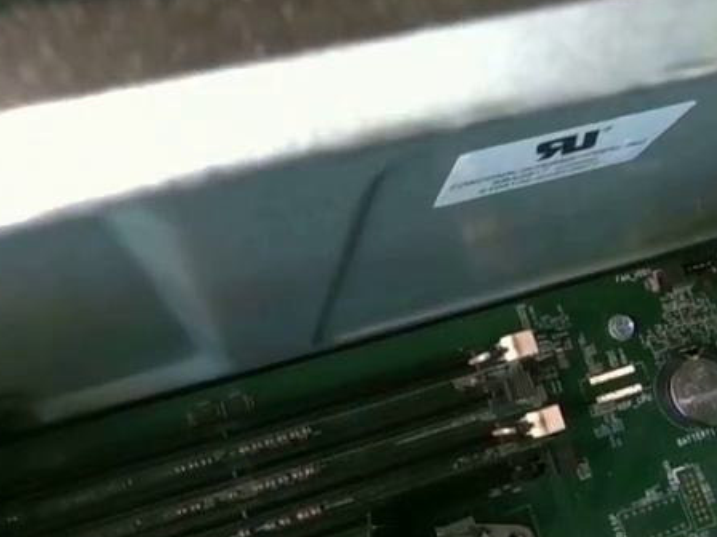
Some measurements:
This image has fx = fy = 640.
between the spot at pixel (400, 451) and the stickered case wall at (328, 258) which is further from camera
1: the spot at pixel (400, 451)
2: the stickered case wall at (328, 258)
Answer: 1: the spot at pixel (400, 451)
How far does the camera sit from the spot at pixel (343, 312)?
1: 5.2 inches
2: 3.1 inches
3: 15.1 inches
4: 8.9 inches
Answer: 1: 5.2 inches
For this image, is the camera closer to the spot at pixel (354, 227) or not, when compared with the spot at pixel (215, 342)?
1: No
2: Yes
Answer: 2: Yes
